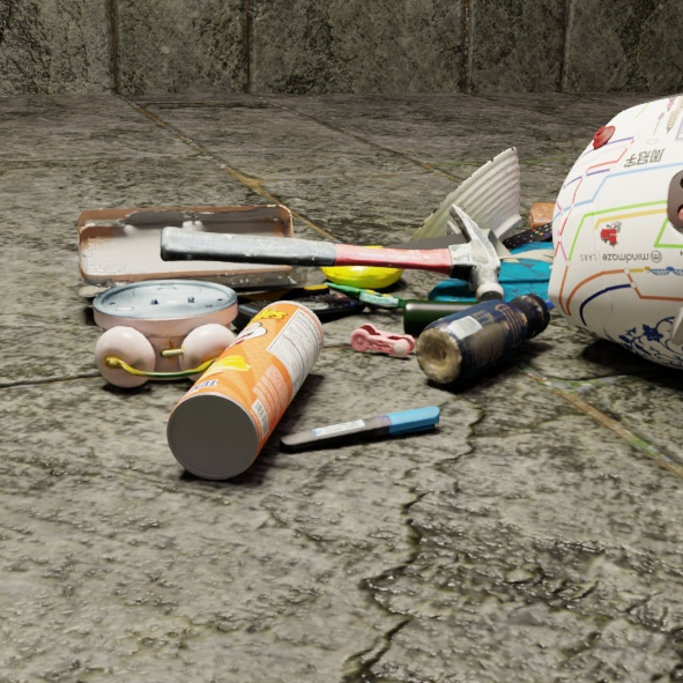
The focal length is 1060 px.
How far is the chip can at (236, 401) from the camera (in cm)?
79.1
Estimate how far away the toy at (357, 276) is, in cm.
115.7
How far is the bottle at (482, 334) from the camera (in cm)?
93.2
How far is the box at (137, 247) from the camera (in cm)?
105.3
